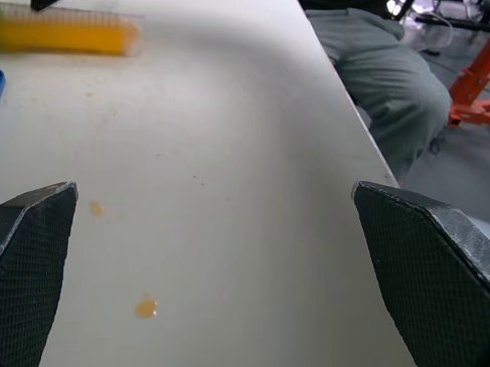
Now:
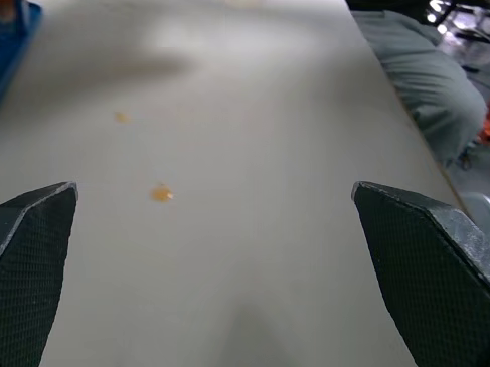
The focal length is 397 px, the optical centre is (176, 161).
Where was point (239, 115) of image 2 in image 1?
[219, 190]
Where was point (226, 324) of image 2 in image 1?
out of view
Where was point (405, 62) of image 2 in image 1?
[371, 58]
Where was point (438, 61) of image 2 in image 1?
[402, 55]
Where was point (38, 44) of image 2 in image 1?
[3, 121]
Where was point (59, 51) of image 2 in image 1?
[26, 128]
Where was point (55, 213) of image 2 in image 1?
on the gripper
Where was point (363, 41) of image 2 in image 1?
[334, 74]
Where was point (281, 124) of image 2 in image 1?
[262, 196]
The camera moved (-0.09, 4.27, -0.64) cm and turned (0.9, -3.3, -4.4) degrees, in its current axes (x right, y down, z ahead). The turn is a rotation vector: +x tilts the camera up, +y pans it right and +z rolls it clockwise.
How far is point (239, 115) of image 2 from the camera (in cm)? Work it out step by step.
Match in image 1: (219, 190)
Lens distortion: small
Without the rotation = (219, 190) rotated by (-0.9, 3.3, 4.4) degrees = (240, 201)
Parallax in y = 201 - 115 = 86 px
Pixels from centre = 201 - 161 = 40 px
Depth = (focal length · move down - pixels from centre · move ahead) / parallax = (397 · 4.27 - 40 · (-0.64)) / 86 = (1695.19 - (-25.6)) / 86 = 1720.79 / 86 = 20.0 cm
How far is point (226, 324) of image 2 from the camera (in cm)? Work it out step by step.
Match in image 1: out of view, so can't triangulate
Depth by eye ≈ 11.1 cm
